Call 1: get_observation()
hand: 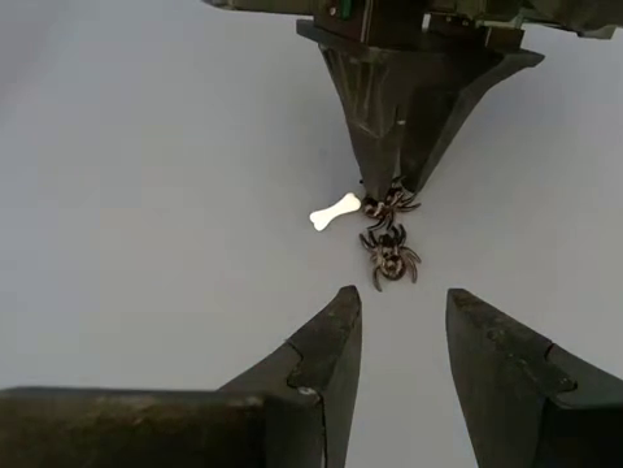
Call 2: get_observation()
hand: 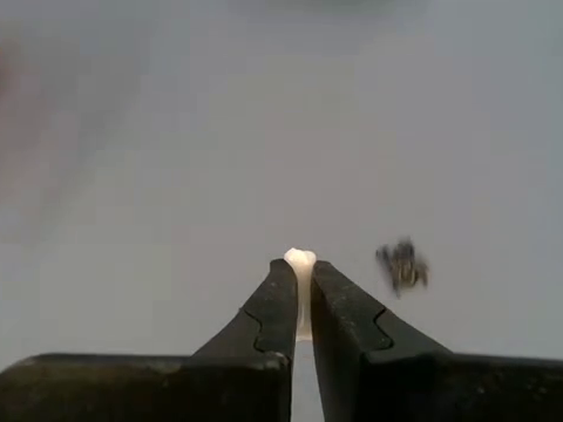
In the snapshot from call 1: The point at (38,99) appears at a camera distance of two hundred twenty-nine millimetres.
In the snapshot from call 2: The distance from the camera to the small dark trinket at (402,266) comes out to two hundred thirty-one millimetres.
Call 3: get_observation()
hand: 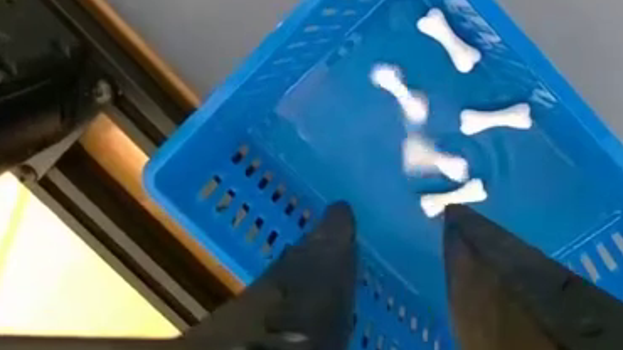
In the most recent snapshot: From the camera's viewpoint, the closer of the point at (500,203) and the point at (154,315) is the point at (500,203).
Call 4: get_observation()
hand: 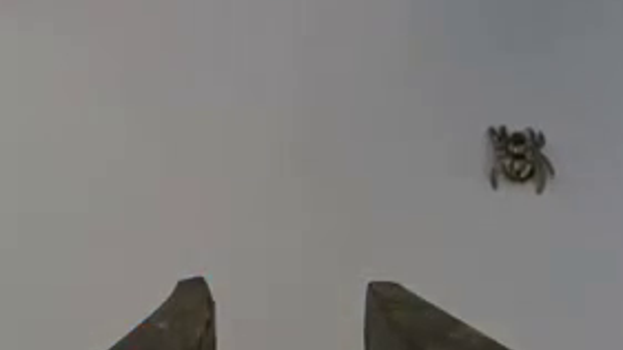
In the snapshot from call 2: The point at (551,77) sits two hundred eighty-three millimetres from the camera.
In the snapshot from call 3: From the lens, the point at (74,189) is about two hundred twenty-nine millimetres away.
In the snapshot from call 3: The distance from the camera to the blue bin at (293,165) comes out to two hundred twenty-four millimetres.
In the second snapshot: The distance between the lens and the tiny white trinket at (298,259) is one hundred four millimetres.
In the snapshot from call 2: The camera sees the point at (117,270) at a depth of two hundred twenty-one millimetres.
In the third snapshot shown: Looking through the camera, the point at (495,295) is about seventy-five millimetres away.
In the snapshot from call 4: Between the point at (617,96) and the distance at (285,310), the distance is one hundred seventy-four millimetres.
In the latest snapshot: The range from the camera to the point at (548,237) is two hundred ninety-eight millimetres.
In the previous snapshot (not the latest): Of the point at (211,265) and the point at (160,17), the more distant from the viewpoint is the point at (211,265).
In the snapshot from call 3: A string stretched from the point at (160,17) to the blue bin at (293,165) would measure seventy-eight millimetres.
